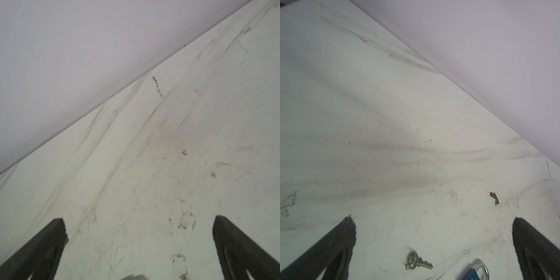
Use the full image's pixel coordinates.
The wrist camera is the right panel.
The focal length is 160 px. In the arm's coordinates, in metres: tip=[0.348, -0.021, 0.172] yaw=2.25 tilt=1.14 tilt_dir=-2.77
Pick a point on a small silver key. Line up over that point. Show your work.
Small silver key: pixel (418, 261)
Going straight down, the gripper lands at: (367, 240)
Gap right in the picture ≈ 0.074 m
Gap up in the picture ≈ -0.023 m
Picture right, in the arm's axes = (cos(yaw), sin(yaw)) = (cos(2.25), sin(2.25)) = (-0.628, 0.778)
Picture up, in the arm's axes = (-sin(yaw), cos(yaw)) = (-0.778, -0.628)
Move = gap right · picture right + gap up · picture up = 0.074 · (-0.628, 0.778) + (-0.023) · (-0.778, -0.628) = (-0.029, 0.072) m
Goal = tip + move = (0.348, -0.021) + (-0.029, 0.072) = (0.319, 0.051) m
Length of the move = √((-0.029)² + 0.072²) = 0.078 m
Already lined up (within 0.02 m)? 0.078 ≥ 0.02, so no
